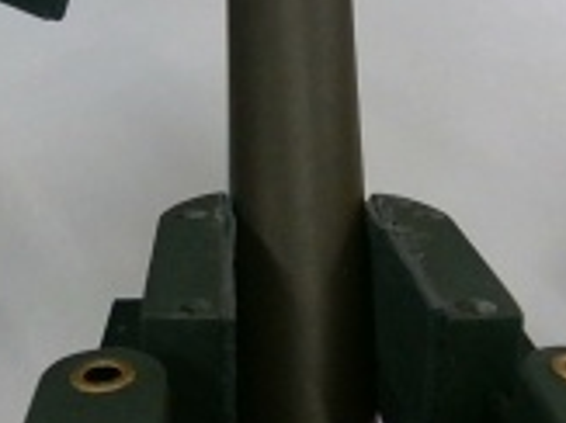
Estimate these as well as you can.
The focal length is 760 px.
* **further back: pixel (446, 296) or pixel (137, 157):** pixel (137, 157)
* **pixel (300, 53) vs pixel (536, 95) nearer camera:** pixel (300, 53)
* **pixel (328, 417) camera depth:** 8.8 cm
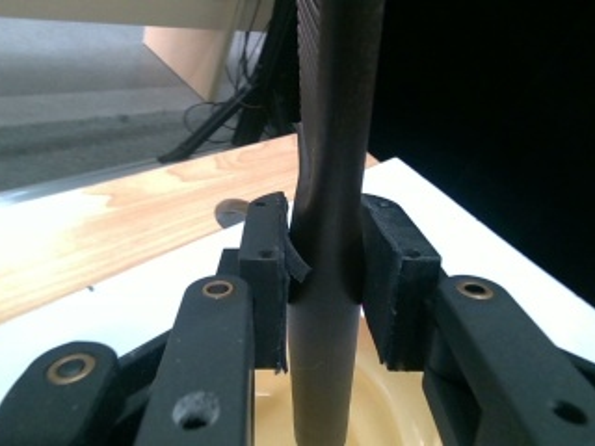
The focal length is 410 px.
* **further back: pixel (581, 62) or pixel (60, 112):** pixel (60, 112)
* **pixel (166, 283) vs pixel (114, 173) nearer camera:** pixel (166, 283)
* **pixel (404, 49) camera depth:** 116.5 cm
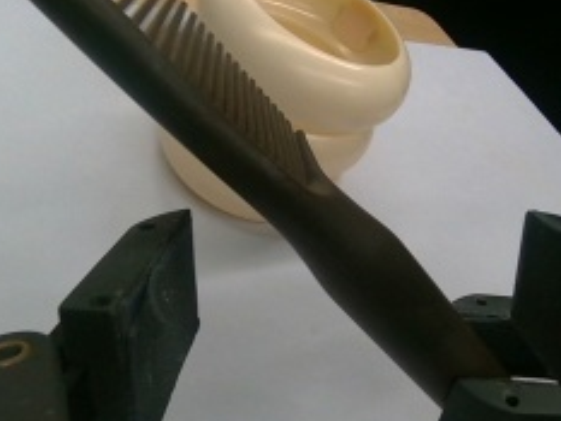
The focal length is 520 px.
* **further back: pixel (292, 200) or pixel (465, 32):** pixel (465, 32)
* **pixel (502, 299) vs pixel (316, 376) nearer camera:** pixel (502, 299)
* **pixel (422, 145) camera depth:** 40.2 cm
